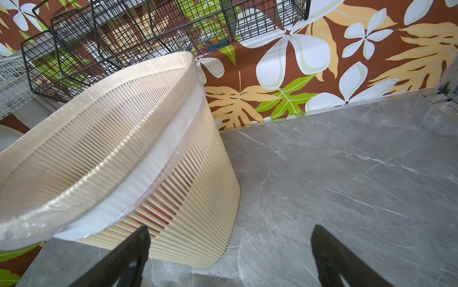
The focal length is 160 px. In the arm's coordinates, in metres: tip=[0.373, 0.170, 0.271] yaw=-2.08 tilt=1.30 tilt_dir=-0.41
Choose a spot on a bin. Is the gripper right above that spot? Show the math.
Bin: at (124, 149)
Where the gripper would land: below the picture
Error right in the picture ~ -0.066 m
Error up in the picture ~ 0.050 m
Picture right, in the arm's axes = (cos(yaw), sin(yaw)) = (cos(-2.08), sin(-2.08)) = (-0.487, -0.873)
Picture up, in the arm's axes = (-sin(yaw), cos(yaw)) = (0.873, -0.487)
Move = error right * picture right + error up * picture up = -0.066 * (-0.487, -0.873) + 0.050 * (0.873, -0.487) = (0.076, 0.033) m
Target = tip + move = (0.373, 0.170) + (0.076, 0.033) = (0.449, 0.203) m
Distance to move = sqrt(0.076**2 + 0.033**2) = 0.083 m
Lined up (within 0.02 m)? 0.083 >= 0.02, so no
